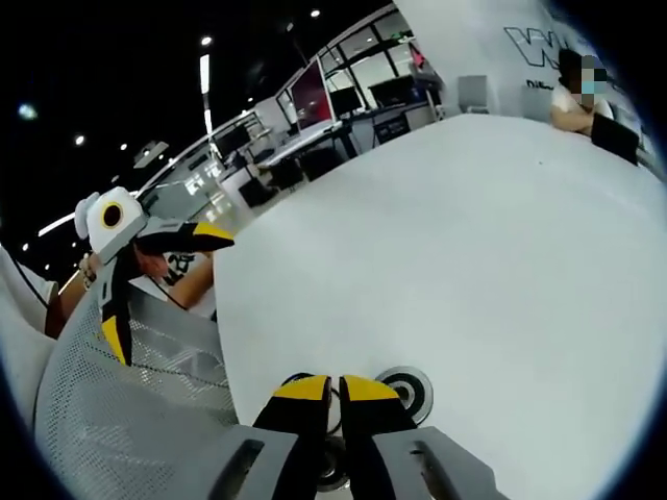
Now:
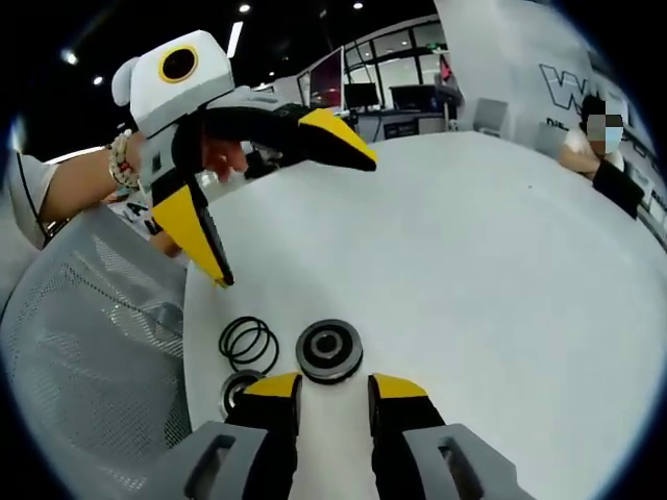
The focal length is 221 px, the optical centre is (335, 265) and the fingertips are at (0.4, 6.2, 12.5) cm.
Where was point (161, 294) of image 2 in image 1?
[188, 349]
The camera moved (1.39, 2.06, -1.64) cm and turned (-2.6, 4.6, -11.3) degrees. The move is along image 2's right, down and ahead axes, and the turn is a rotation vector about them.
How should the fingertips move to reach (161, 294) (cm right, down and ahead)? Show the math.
Match in image 1: (188, 349)
Lens distortion: too large to triangulate
Depth ≈ 21.7 cm
Right of the camera ≈ -22.5 cm
Down from the camera ≈ 3.7 cm
From the fingertips = (right, down, depth) - fingertips = (-22.5, 3.7, 21.7) - (0.4, 6.2, 12.5) = (-22.9, -2.5, 9.2) cm
Is that point where the fingertips would close? no
